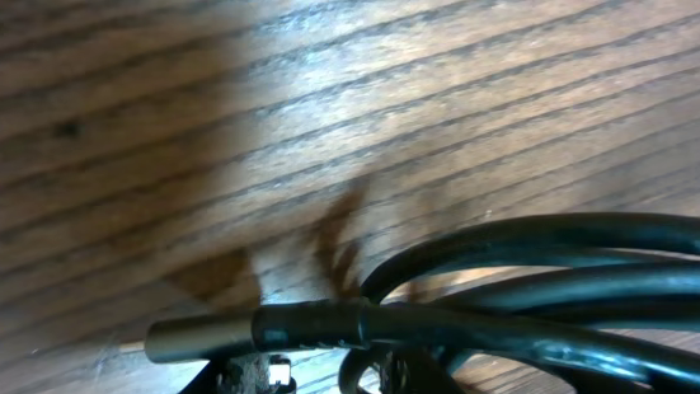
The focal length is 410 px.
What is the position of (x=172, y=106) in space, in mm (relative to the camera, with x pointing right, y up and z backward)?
(-33, 17, -74)

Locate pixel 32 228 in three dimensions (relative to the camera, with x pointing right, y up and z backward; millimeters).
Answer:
(-58, -6, -72)

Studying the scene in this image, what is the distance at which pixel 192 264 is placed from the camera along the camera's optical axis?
0.086 meters

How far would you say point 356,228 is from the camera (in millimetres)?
98

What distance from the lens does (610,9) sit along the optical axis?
105mm

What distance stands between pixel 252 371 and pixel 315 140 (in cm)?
4.7

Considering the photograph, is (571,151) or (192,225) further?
(571,151)

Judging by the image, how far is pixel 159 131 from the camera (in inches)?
2.94

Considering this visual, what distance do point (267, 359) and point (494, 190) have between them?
0.071 m

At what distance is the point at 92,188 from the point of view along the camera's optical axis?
0.074m

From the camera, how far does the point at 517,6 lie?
0.095m

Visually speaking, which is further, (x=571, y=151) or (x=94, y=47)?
(x=571, y=151)

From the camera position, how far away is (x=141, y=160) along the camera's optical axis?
0.247ft

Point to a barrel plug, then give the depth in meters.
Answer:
(291, 332), 0.077 meters

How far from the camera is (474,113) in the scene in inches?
3.95

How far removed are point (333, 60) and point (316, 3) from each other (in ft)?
0.036

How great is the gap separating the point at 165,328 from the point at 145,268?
0.013m
